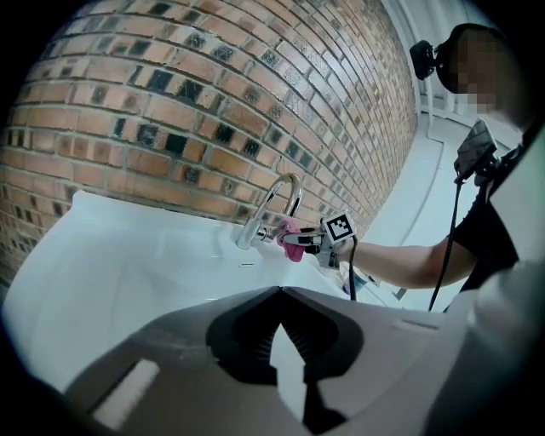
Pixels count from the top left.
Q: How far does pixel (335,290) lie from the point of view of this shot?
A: 43.9 cm
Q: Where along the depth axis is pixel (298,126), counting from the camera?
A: 34.0 cm
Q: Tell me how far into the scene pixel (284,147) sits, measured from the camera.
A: 36.0 cm
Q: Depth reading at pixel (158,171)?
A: 23.3 cm
